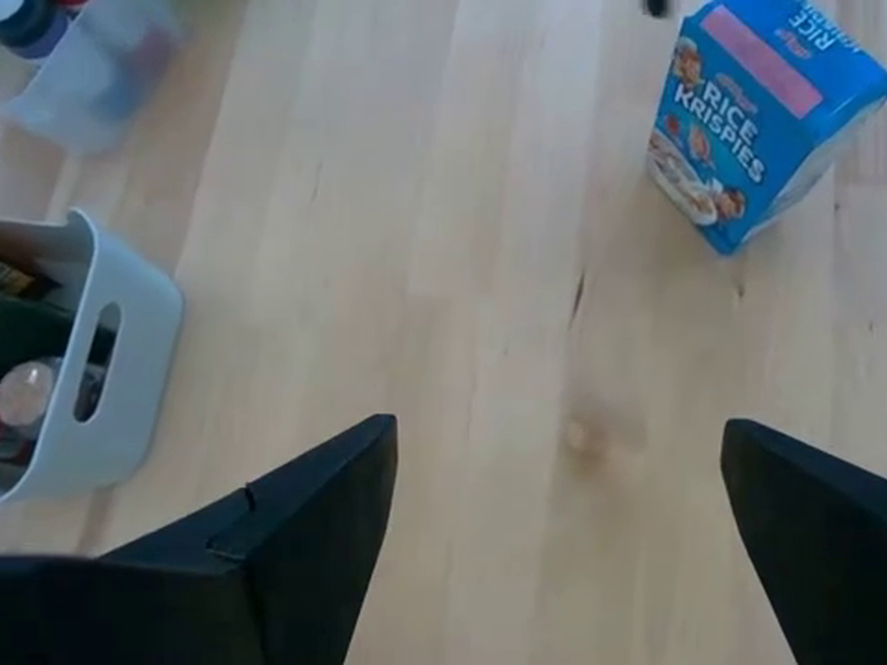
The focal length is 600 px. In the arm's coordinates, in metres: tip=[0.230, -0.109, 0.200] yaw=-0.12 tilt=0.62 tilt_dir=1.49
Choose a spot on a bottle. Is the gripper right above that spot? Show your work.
Bottle: pixel (30, 26)
Spot straight below the gripper: (536, 482)
Error right in the picture ≈ -0.259 m
Error up in the picture ≈ 0.230 m
Picture right, in the arm's axes = (cos(yaw), sin(yaw)) = (cos(-0.12), sin(-0.12)) = (0.993, -0.120)
Picture up, in the arm's axes = (-sin(yaw), cos(yaw)) = (0.120, 0.993)
Move = error right × picture right + error up × picture up = -0.259 × (0.993, -0.120) + 0.230 × (0.120, 0.993) = (-0.230, 0.259) m
New position = tip + move = (0.230, -0.109) + (-0.230, 0.259) = (0.000, 0.150) m
Distance to move = √((-0.230)² + 0.259²) = 0.346 m
Lined up (within 0.02 m)? 0.346 ≥ 0.02, so no
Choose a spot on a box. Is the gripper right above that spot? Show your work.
Box: pixel (775, 91)
Spot straight below the gripper: (536, 482)
Error right in the picture ≈ 0.089 m
Error up in the picture ≈ 0.135 m
Picture right, in the arm's axes = (cos(yaw), sin(yaw)) = (cos(-0.12), sin(-0.12)) = (0.993, -0.120)
Picture up, in the arm's axes = (-sin(yaw), cos(yaw)) = (0.120, 0.993)
Move = error right × picture right + error up × picture up = 0.089 × (0.993, -0.120) + 0.135 × (0.120, 0.993) = (0.105, 0.123) m
New position = tip + move = (0.230, -0.109) + (0.105, 0.123) = (0.335, 0.014) m
Distance to move = √(0.105² + 0.123²) = 0.162 m
Lined up (within 0.02 m)? 0.162 ≥ 0.02, so no
